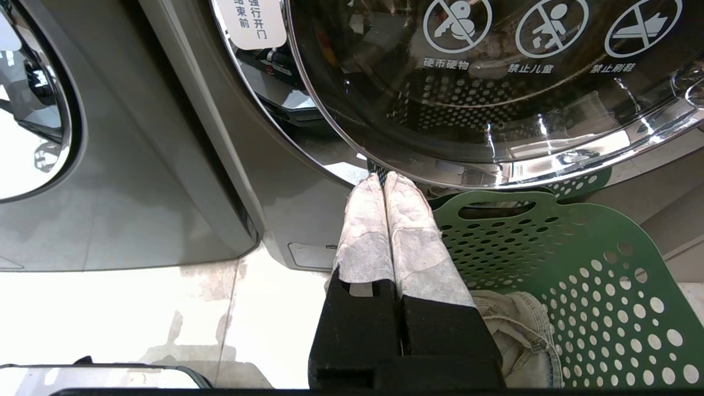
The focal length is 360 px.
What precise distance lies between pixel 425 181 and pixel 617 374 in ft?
1.406

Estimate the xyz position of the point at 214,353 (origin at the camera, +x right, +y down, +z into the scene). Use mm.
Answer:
(-258, 286, 655)

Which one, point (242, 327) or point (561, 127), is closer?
point (561, 127)

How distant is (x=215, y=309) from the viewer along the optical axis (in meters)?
0.700

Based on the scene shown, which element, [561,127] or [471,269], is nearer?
[561,127]

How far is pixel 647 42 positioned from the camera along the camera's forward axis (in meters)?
0.279

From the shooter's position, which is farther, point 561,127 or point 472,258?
point 472,258

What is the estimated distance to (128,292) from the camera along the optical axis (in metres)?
0.721

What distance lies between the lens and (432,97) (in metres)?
0.331

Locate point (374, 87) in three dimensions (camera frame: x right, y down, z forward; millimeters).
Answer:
(19, -102, 323)

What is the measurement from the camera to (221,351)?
658 mm

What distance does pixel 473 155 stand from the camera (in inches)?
15.57

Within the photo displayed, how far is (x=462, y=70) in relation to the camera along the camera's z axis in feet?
0.997

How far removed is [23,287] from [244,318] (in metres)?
0.478

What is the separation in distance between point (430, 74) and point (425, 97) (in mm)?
26

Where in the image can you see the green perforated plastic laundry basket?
(550, 264)

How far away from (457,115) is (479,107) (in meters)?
0.022

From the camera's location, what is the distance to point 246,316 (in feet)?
2.267
